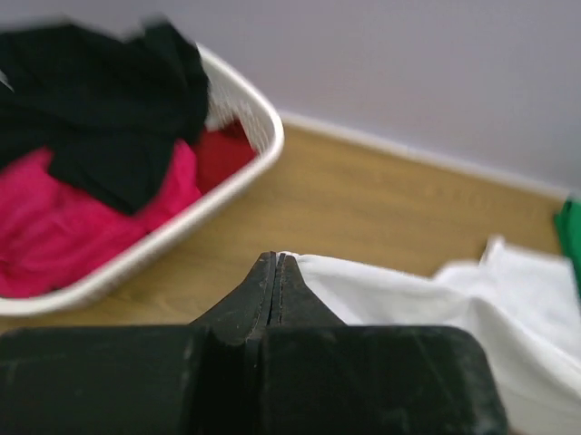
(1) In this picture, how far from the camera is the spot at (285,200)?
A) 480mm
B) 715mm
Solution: A
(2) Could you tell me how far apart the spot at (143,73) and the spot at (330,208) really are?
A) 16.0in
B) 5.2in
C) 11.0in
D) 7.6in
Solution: C
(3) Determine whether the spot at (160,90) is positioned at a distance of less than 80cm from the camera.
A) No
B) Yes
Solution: B
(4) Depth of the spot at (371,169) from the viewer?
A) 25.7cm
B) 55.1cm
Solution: B
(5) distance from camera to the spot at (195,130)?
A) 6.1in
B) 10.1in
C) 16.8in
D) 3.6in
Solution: C
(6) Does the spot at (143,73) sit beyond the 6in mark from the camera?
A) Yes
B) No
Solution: A
